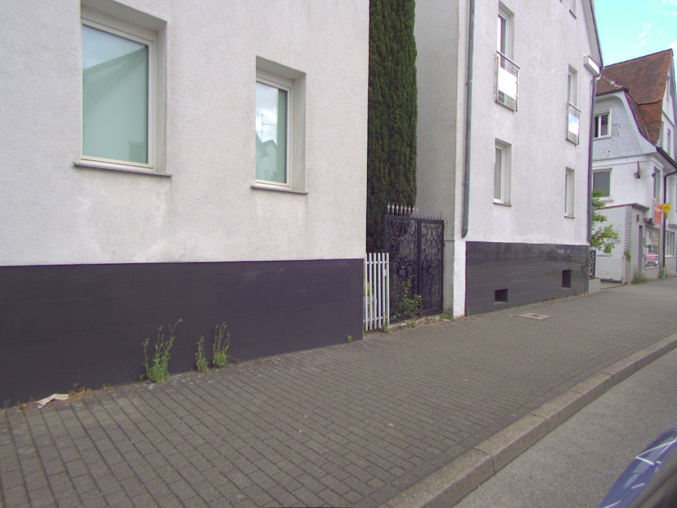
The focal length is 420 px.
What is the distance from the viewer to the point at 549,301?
443 inches

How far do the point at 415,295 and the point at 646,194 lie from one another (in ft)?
63.2

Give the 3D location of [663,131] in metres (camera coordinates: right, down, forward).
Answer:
(17.10, -6.25, 23.25)

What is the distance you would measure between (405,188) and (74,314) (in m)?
5.57

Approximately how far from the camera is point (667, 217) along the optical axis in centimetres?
2462

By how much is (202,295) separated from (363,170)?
4.11 meters

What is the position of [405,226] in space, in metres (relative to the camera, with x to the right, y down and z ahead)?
(1.41, -0.56, 8.89)

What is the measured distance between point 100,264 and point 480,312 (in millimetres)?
7442

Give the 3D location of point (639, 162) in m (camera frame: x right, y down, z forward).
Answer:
(14.55, -4.27, 21.31)

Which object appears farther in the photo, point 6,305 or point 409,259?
point 409,259

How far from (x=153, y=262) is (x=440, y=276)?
5.81m

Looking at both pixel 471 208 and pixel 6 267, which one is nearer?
pixel 6 267

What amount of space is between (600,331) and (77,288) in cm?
800

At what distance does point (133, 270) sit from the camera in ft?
12.7

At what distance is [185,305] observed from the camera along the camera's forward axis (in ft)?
13.9

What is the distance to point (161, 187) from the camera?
4.09 meters

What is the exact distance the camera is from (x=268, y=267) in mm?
4980

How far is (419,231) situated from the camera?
8.62m

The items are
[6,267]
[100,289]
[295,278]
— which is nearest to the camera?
[6,267]

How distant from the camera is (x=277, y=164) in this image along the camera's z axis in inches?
213

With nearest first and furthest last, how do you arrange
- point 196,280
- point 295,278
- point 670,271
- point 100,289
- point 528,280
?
point 100,289, point 196,280, point 295,278, point 528,280, point 670,271

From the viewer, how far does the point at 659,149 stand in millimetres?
20676

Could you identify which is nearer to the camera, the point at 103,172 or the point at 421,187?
the point at 103,172
